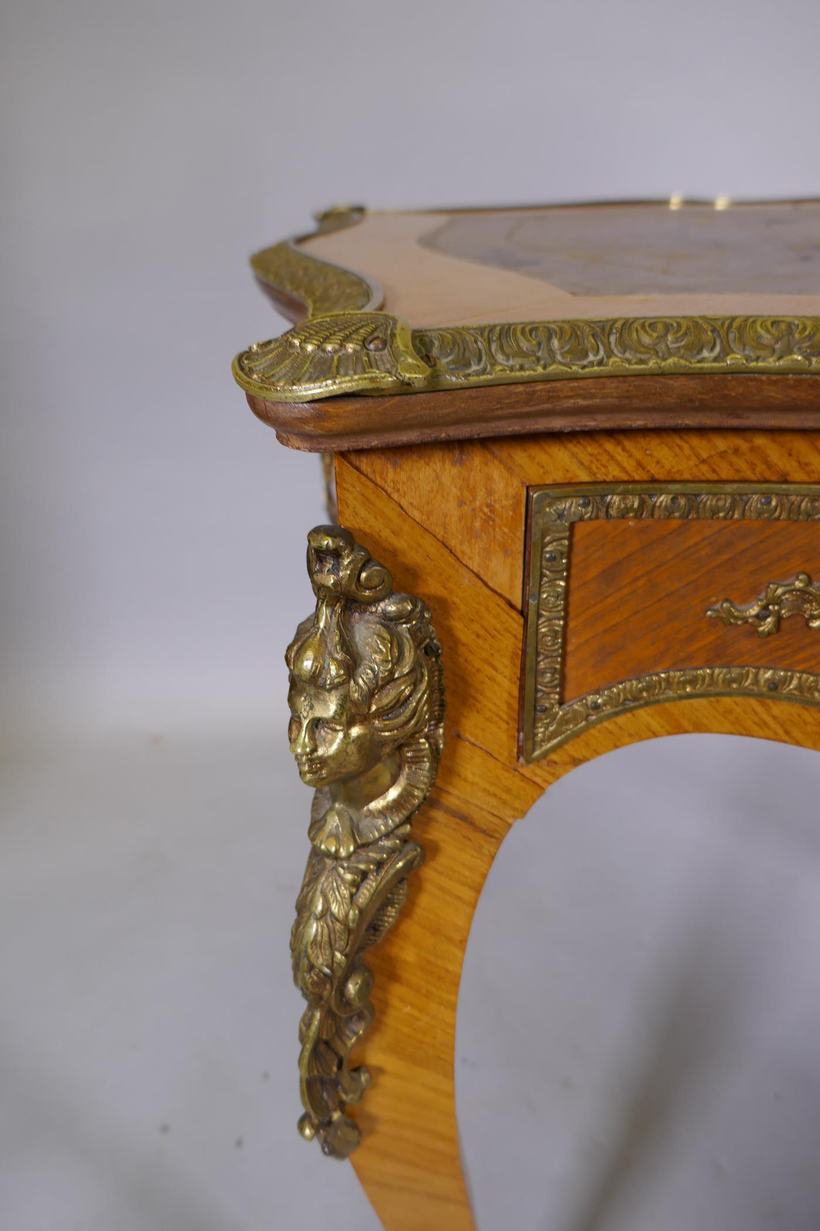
How long is the scrolling brass ornament @ (x=354, y=802) please? Answer in a sentence. It's about 235 mm long.
How far back from the lens is the scrolling brass ornament @ (x=354, y=802)? Tell me briefly. About 708 mm from the camera.
